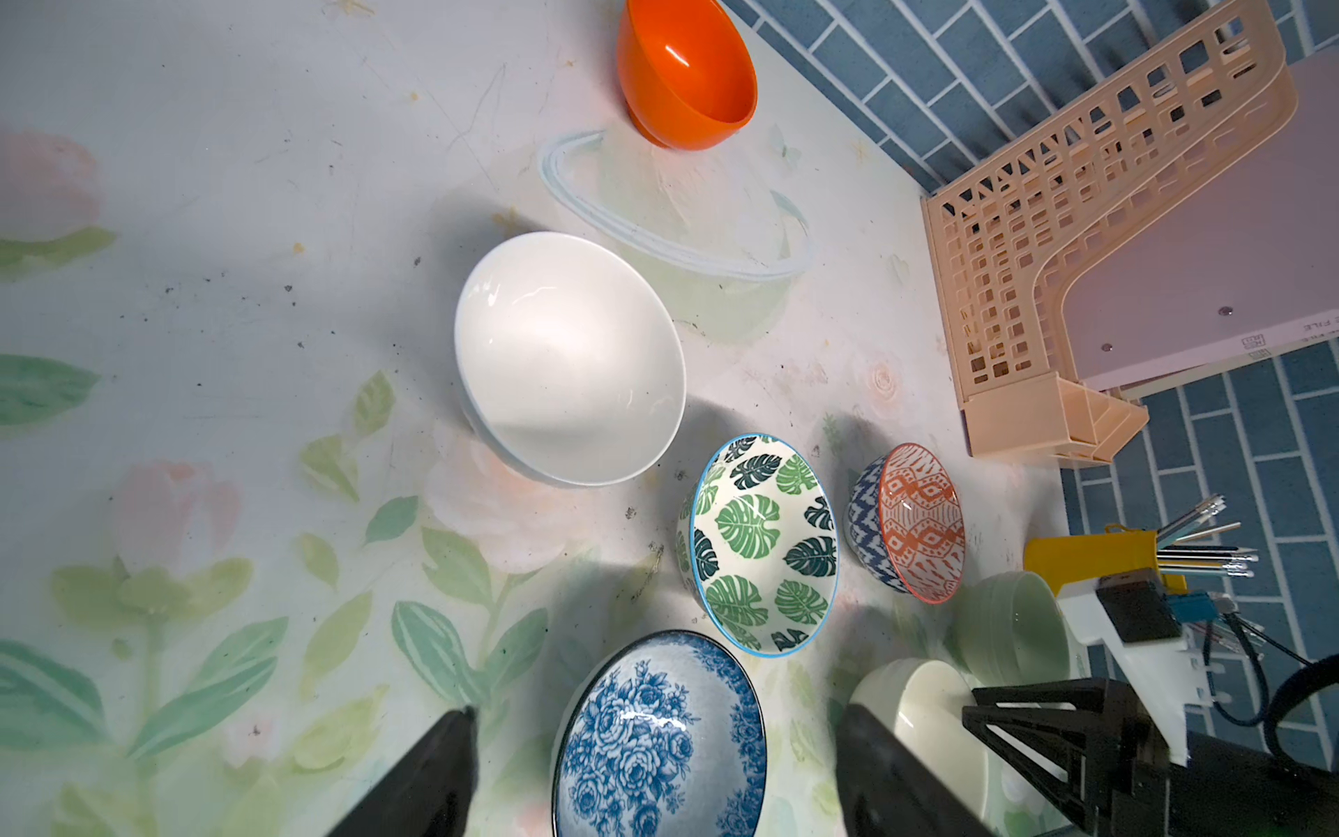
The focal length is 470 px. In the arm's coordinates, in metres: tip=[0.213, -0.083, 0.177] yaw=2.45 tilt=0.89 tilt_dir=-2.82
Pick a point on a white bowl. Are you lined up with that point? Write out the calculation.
White bowl: pixel (572, 354)
Spot straight below the gripper: (468, 631)
Offset right in the image ~ 0.040 m
Offset up in the image ~ 0.140 m
Image right, in the arm's axes = (cos(yaw), sin(yaw)) = (cos(2.45), sin(2.45)) = (-0.770, 0.638)
Image up, in the arm's axes = (-sin(yaw), cos(yaw)) = (-0.638, -0.770)
Move = offset right * image right + offset up * image up = 0.040 * (-0.770, 0.638) + 0.140 * (-0.638, -0.770) = (-0.120, -0.082) m
Goal = tip + move = (0.213, -0.083) + (-0.120, -0.082) = (0.093, -0.165) m
Distance to move = sqrt((-0.120)**2 + (-0.082)**2) = 0.145 m
Lined up (within 0.02 m)? 0.145 >= 0.02, so no
